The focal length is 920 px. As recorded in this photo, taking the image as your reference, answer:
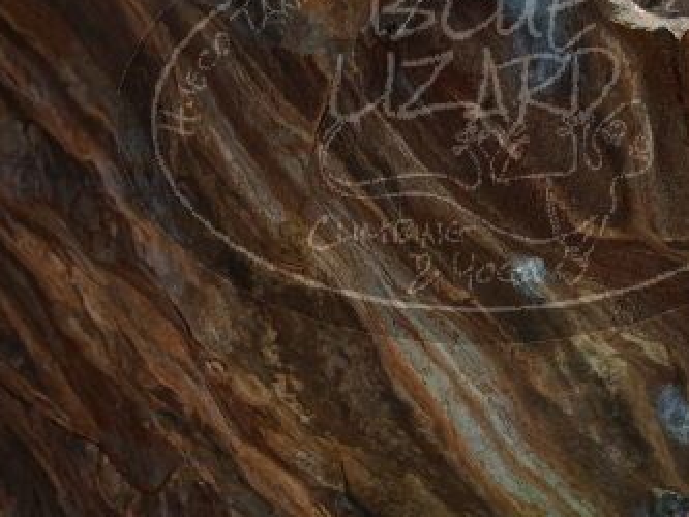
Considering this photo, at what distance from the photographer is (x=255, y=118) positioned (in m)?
4.66

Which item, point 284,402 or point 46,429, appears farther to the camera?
point 46,429

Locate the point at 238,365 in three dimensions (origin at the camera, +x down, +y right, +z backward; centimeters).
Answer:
(65, -62, -571)

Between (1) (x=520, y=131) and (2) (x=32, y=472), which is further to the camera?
(2) (x=32, y=472)

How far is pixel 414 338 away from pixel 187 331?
5.17 feet

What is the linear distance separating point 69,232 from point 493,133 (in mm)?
2911

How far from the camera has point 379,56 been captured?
4.18 m

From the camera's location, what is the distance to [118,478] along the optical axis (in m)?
7.24

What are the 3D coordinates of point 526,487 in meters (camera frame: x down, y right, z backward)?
(1.37, 1.09, -5.34)

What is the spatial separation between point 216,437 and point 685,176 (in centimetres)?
382

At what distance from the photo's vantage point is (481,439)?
525 centimetres

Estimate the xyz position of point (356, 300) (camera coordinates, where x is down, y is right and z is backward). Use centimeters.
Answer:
(23, 8, -502)

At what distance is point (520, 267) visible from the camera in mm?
4420

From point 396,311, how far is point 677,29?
6.66 ft

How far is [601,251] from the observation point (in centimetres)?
422

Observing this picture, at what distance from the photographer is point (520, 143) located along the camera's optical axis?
4069mm

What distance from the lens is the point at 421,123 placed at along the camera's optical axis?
4.23 m

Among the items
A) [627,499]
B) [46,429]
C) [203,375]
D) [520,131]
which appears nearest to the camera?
[520,131]

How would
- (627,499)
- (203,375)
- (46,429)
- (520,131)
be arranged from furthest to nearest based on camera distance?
(46,429) > (203,375) > (627,499) > (520,131)

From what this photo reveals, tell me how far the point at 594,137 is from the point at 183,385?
3408mm

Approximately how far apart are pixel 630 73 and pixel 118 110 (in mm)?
2709

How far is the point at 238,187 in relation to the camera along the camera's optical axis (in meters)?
4.89

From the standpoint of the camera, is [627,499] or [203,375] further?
[203,375]
